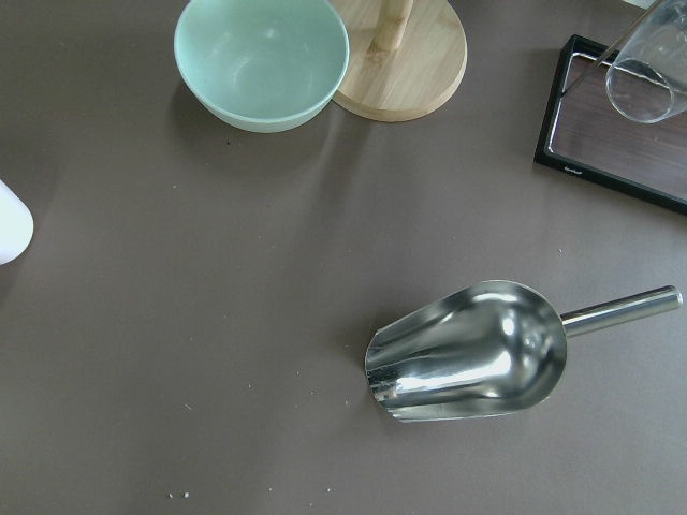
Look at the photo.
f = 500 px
How far is the metal scoop at 473,350 from where the picture was taken (mm)?
374mm
Guess how far the spot at 231,165 is from the lens. Give it in mm.
422mm
Which is farther out, the spot at 523,394 or the spot at 333,197?
the spot at 333,197
If I'm looking through this camera, how far away is the spot at 61,128 (mm)?
414mm
